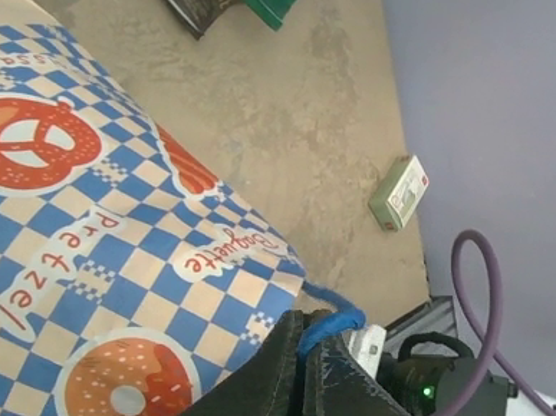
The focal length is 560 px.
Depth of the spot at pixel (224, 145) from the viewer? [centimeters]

61.6 centimeters

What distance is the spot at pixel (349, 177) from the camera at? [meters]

0.764 meters

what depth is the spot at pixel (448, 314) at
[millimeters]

913 millimeters

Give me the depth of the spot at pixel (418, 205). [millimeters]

910 millimeters

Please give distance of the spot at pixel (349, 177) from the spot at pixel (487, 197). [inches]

9.1 inches

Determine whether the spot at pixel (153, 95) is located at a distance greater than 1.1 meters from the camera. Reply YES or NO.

NO

